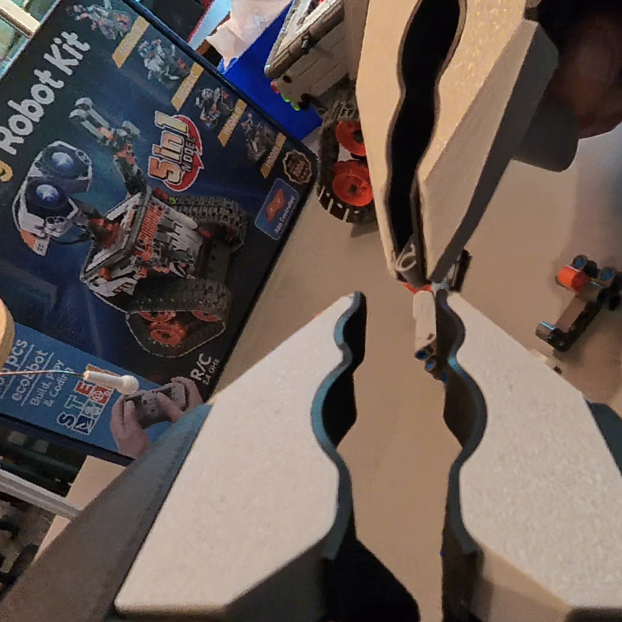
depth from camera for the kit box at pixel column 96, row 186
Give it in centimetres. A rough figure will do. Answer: 44 centimetres.
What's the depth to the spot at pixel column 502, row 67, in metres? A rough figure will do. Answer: 0.13 metres.
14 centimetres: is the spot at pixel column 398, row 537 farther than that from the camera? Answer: Yep.
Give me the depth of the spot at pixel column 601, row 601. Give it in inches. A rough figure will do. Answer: 2 inches.
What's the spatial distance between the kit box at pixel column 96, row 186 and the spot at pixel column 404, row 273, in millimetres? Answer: 350 millimetres.
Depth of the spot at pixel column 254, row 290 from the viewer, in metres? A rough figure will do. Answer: 0.49 metres.
